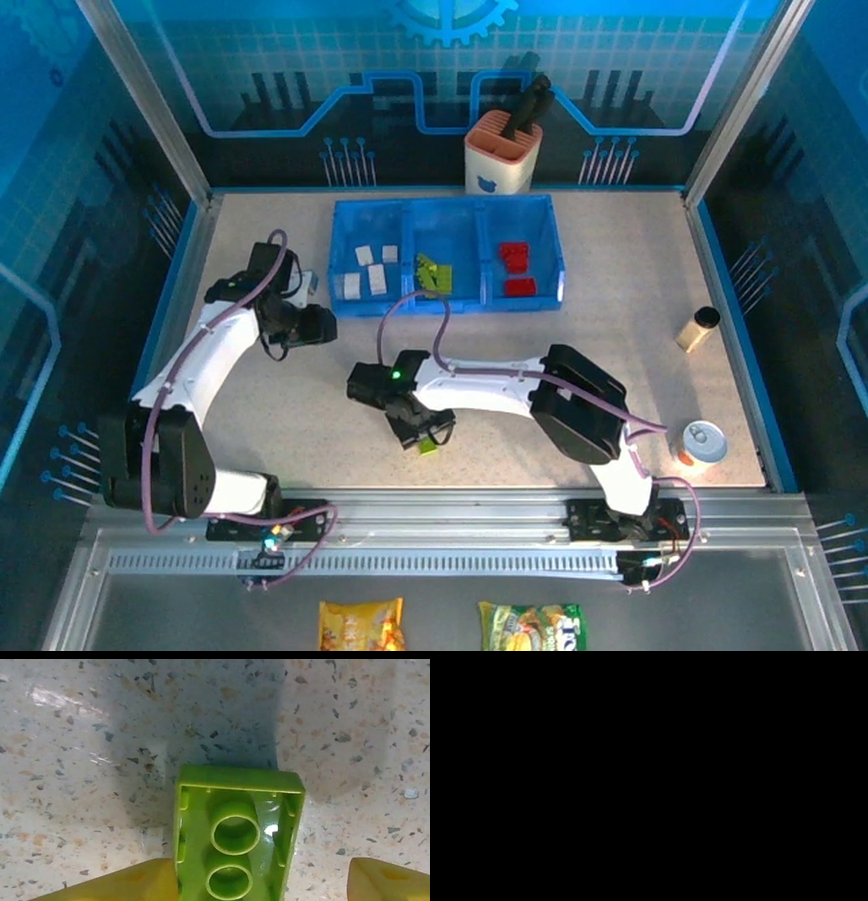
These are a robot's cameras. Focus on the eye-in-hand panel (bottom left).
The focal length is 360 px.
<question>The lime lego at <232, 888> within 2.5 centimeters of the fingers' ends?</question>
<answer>yes</answer>
